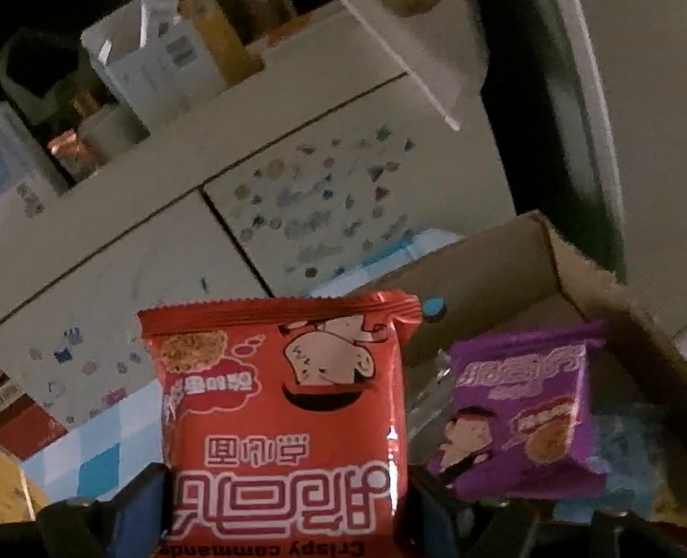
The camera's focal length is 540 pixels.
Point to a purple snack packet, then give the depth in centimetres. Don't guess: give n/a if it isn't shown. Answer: (x=522, y=409), 25.0 cm
